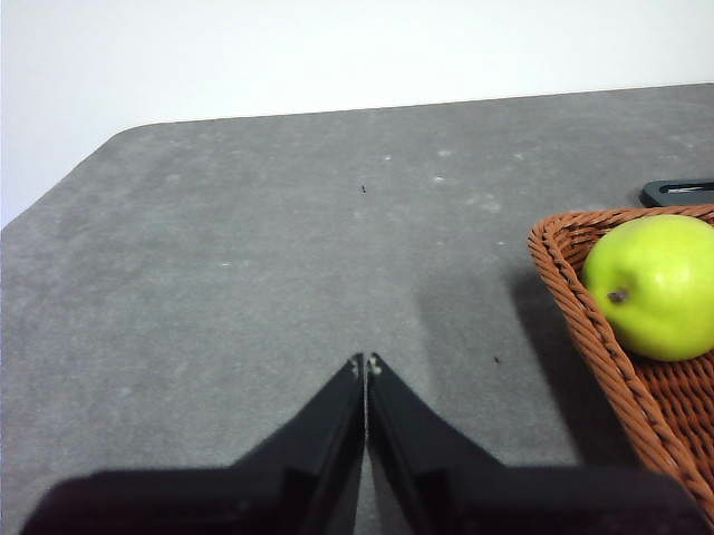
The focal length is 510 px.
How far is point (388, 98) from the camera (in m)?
0.735
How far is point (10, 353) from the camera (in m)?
0.329
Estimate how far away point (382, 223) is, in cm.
44.6
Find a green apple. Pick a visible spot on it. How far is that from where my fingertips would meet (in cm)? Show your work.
Where the fingertips would meet: pixel (365, 370), depth: about 13.3 cm
Green apple: pixel (656, 284), depth: about 23.1 cm
Forward = object depth - fingertip depth = 23.1 - 13.3 = 9.8 cm
Right of the fingertips: about 13.2 cm
Down from the fingertips: about -1.9 cm
Distance = sqrt(forward^2 + right^2 + down^2) = sqrt(9.8^2 + 13.2^2 + (-1.9)^2) = 16.5 cm
